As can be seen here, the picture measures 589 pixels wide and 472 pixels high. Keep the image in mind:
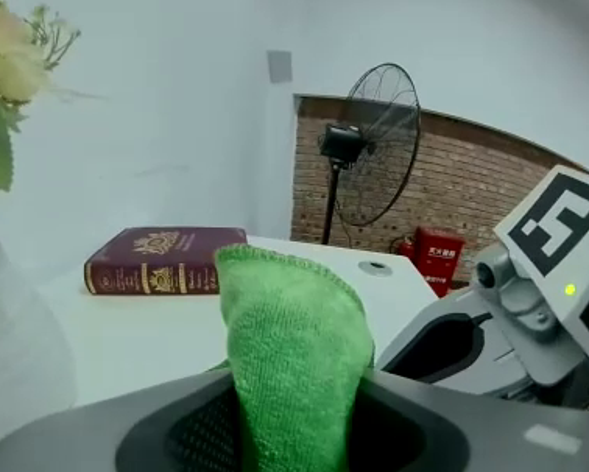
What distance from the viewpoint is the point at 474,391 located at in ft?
0.29

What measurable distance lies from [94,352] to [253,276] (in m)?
0.22

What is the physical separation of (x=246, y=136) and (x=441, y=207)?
1.58 meters

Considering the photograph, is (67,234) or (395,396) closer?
(395,396)

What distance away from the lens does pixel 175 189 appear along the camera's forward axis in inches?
24.00

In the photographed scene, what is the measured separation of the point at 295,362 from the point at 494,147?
92.42 inches

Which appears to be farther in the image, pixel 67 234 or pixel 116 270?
pixel 67 234

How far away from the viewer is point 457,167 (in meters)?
1.65

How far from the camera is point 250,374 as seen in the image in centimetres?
6.6

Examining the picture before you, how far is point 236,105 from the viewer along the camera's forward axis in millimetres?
963

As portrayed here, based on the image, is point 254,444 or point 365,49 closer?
point 254,444

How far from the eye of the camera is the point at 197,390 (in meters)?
0.06

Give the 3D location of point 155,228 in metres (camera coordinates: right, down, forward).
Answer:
(-0.247, -0.017, 0.380)

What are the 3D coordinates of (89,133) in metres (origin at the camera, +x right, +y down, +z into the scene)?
(-0.351, -0.187, 0.314)

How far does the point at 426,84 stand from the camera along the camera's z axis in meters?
1.39

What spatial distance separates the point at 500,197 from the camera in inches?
65.00

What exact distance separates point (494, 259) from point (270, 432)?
0.470 feet

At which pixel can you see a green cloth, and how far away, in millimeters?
(292, 377), 61 millimeters
